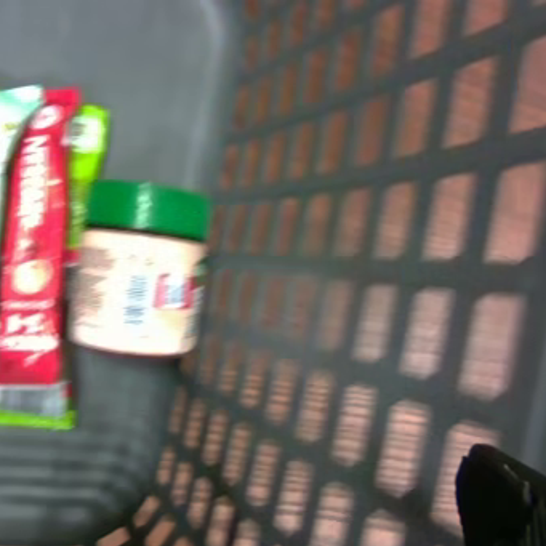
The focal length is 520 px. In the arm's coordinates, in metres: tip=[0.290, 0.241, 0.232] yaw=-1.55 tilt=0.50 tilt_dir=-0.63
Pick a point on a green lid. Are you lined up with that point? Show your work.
Green lid: pixel (144, 207)
Spot straight below the gripper: (93, 338)
Offset right in the picture ≈ 0.023 m
Offset up in the picture ≈ 0.063 m
Picture right, in the arm's axes = (cos(yaw), sin(yaw)) = (cos(-1.55), sin(-1.55)) = (0.021, -1.000)
Picture up, in the arm's axes = (-sin(yaw), cos(yaw)) = (1.000, 0.021)
Move = offset right × picture right + offset up × picture up = 0.023 × (0.021, -1.000) + 0.063 × (1.000, 0.021) = (0.063, -0.022) m
New position = tip + move = (0.290, 0.241) + (0.063, -0.022) = (0.353, 0.219) m
Distance to move = √(0.063² + (-0.022)²) = 0.067 m
Lined up (within 0.02 m)? 0.067 ≥ 0.02, so no
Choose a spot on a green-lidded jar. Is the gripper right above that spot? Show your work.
Green-lidded jar: pixel (138, 295)
Spot straight below the gripper: (93, 338)
Offset right in the picture ≈ 0.020 m
Offset up in the picture ≈ 0.021 m
Picture right, in the arm's axes = (cos(yaw), sin(yaw)) = (cos(-1.55), sin(-1.55)) = (0.021, -1.000)
Picture up, in the arm's axes = (-sin(yaw), cos(yaw)) = (1.000, 0.021)
Move = offset right × picture right + offset up × picture up = 0.020 × (0.021, -1.000) + 0.021 × (1.000, 0.021) = (0.021, -0.020) m
New position = tip + move = (0.290, 0.241) + (0.021, -0.020) = (0.311, 0.221) m
Distance to move = √(0.021² + (-0.020)²) = 0.029 m
Lined up (within 0.02 m)? 0.029 ≥ 0.02, so no
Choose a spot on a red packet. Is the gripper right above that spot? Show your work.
Red packet: pixel (28, 361)
Spot straight below the gripper: (93, 338)
Offset right in the picture ≈ -0.030 m
Offset up in the picture ≈ -0.012 m
Picture right, in the arm's axes = (cos(yaw), sin(yaw)) = (cos(-1.55), sin(-1.55)) = (0.021, -1.000)
Picture up, in the arm's axes = (-sin(yaw), cos(yaw)) = (1.000, 0.021)
Move = offset right × picture right + offset up × picture up = -0.030 × (0.021, -1.000) + (-0.012) × (1.000, 0.021) = (-0.013, 0.030) m
New position = tip + move = (0.290, 0.241) + (-0.013, 0.030) = (0.277, 0.271) m
Distance to move = √((-0.013)² + 0.030²) = 0.033 m
Lined up (within 0.02 m)? 0.033 ≥ 0.02, so no
